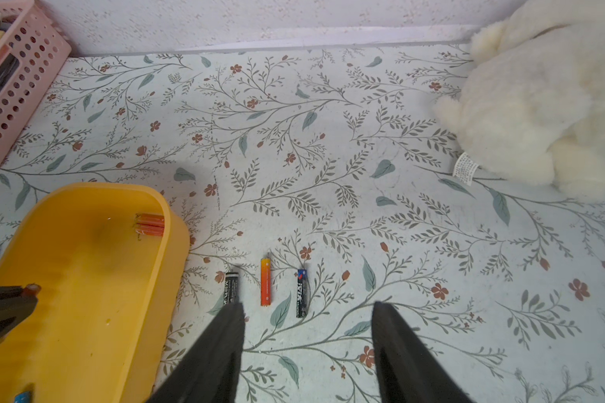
Input: Left or right: which way must the jaws travel to line up with the dark thin cylindrical battery at <230, 277>?
Output: left
Input: gap between jaw tips and the orange battery at <264, 261>? Report lengths in m.
Output: 0.196 metres
Input: Could you estimate how far the dark thin cylindrical battery at <230, 277> is from the camera? Report lengths in m.
Output: 0.275 metres
Input: Measure the sideways offset of the shallow yellow-orange plastic storage box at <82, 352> from the jaws. Report lengths in m.
Output: left: 0.232 metres
Input: How far forward, along the gripper's axis, is the shallow yellow-orange plastic storage box from the tips of the jaws? Report lengths in m.
Output: 0.098 metres
